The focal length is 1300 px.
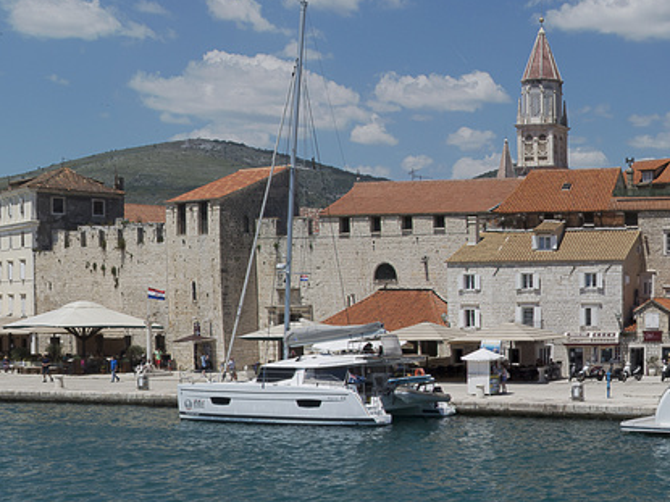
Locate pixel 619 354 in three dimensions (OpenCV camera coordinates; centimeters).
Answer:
(1030, 371, 4566)

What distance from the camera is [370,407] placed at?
36.1 metres

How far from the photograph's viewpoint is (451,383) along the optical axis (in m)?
44.4

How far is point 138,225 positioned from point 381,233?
11101mm

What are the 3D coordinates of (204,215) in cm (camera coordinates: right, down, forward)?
(-513, -143, 5479)

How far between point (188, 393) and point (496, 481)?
14.8 meters

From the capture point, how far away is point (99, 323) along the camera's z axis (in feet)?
164

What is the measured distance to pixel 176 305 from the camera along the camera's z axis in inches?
2192

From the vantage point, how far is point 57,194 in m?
64.5

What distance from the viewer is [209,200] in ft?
178

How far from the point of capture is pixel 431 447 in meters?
31.7

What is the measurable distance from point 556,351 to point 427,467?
19.6 metres

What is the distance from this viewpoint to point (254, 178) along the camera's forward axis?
2267 inches

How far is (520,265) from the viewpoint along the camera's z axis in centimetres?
4615

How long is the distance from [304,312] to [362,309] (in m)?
5.86

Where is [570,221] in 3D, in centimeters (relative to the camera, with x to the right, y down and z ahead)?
(935, -112, 5009)

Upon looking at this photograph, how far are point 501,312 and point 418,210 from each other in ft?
27.2
